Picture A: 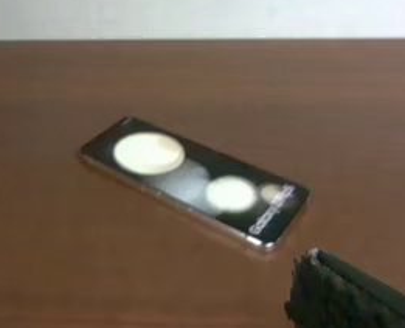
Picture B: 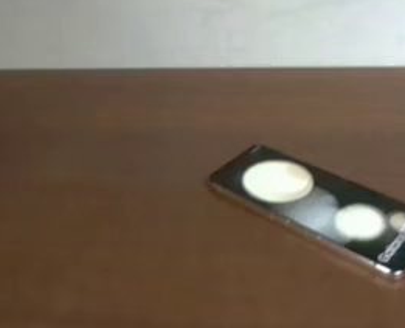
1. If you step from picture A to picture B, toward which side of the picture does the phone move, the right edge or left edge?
right edge
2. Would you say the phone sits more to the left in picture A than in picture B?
yes
